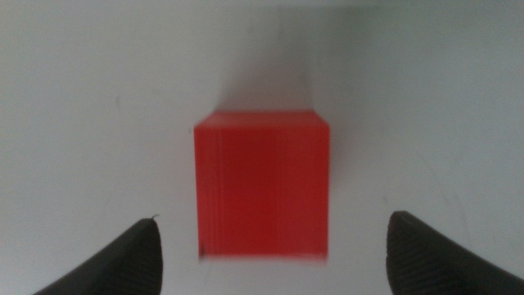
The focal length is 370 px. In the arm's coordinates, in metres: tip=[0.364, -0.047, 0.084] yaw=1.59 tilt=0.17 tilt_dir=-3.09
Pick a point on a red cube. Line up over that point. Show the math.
Red cube: pixel (263, 148)
Going straight down, the gripper lands at: (275, 208)
Offset right in the image: about -0.004 m
Offset up in the image: about 0.024 m
Image right, in the arm's axes = (cos(yaw), sin(yaw)) = (cos(1.59), sin(1.59)) = (-0.019, 1.000)
Image up, in the arm's axes = (-sin(yaw), cos(yaw)) = (-1.000, -0.019)
Move = offset right * image right + offset up * image up = -0.004 * (-0.019, 1.000) + 0.024 * (-1.000, -0.019) = (-0.024, -0.004) m
Target = tip + move = (0.364, -0.047) + (-0.024, -0.004) = (0.340, -0.051) m
Distance to move = sqrt((-0.024)^2 + (-0.004)^2) = 0.024 m
Lined up before the move (within 0.02 m)? 0.024 >= 0.02, so no
